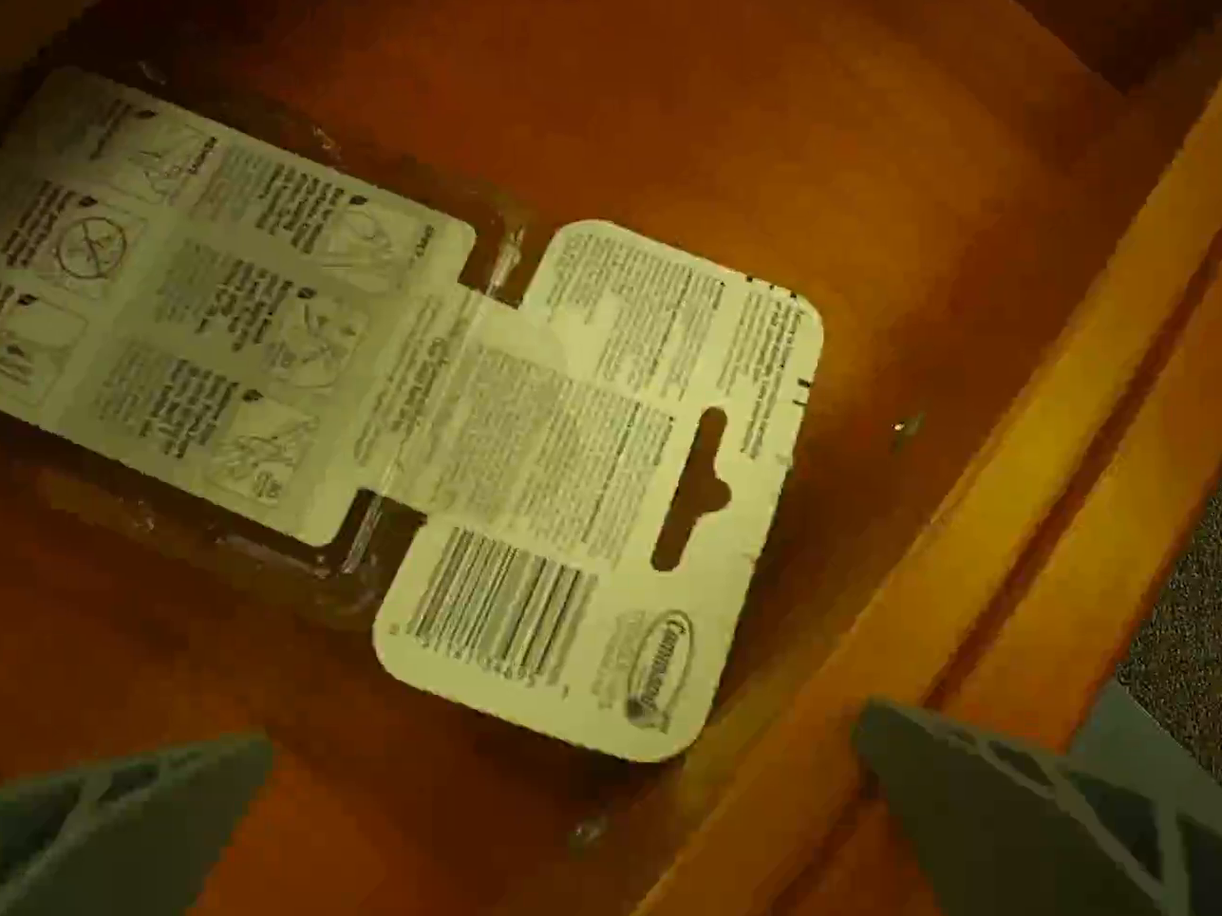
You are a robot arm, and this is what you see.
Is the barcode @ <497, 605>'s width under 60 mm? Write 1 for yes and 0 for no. 1
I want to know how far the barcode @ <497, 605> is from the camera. 0.158 m
